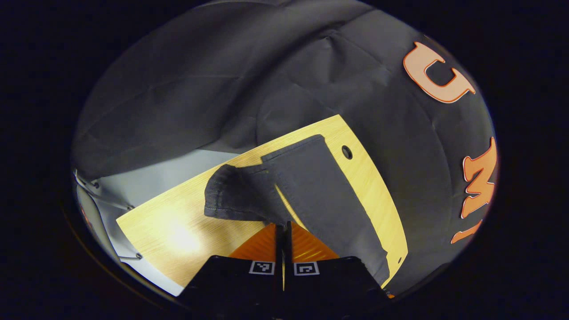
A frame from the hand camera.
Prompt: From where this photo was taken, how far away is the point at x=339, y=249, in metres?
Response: 0.278 metres

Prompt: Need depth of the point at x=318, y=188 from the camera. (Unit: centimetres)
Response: 32.7 centimetres

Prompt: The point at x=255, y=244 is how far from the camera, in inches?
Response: 3.6 inches

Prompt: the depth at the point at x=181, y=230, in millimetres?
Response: 172 millimetres

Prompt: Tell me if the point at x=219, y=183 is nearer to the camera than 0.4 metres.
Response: yes

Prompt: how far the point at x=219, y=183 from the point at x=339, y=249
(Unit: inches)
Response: 13.0 inches

